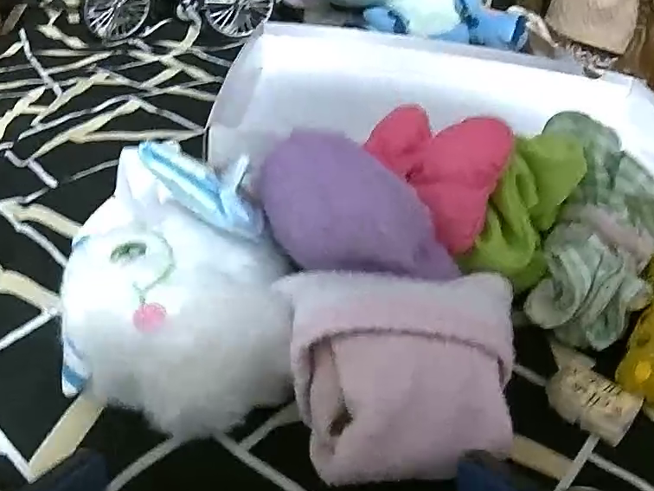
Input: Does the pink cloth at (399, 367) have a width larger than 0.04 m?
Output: yes
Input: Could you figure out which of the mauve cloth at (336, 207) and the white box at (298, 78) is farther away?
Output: The white box lies farther out.
